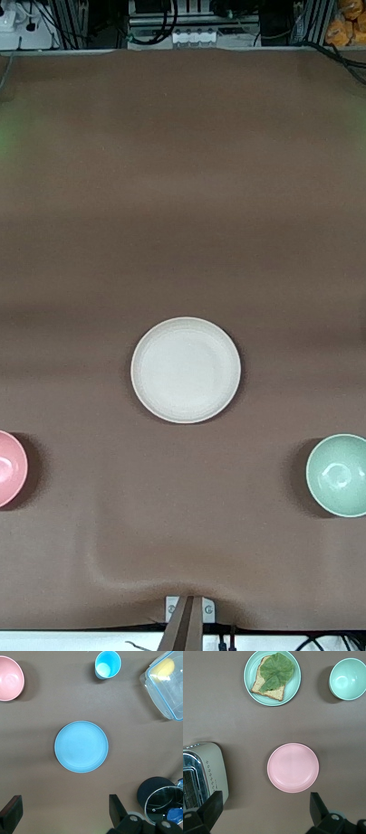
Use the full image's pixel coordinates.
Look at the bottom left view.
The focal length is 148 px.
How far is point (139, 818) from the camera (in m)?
0.103
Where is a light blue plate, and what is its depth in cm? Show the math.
Position in the image: (81, 746)
Edge pixels: (54, 746), (108, 746)
Size in pixels = 108 − 54 = 54 px
True size ≈ 20.5 cm
Depth = focal length × true size / size in pixels = 148 × 20.5 / 54 = 56.2 cm
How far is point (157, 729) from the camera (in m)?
0.558
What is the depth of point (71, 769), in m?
0.577
